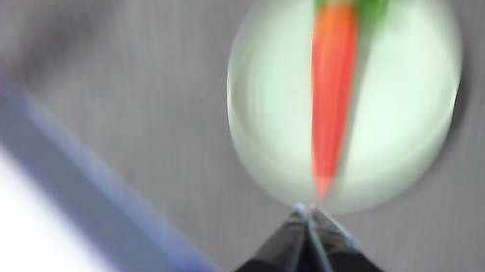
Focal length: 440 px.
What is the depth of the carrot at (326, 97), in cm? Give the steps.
Physical size ≈ 3.2 cm
Edge pixels: (313, 96), (349, 101)
Apparent size = √((349 - 313)² + (101 - 96)²) = 36 px
Depth = focal length × physical size / apparent size = 440 × 3.2 / 36 = 39.1 cm
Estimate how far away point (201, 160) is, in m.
0.404
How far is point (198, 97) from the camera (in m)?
0.432
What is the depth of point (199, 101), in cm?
43.0
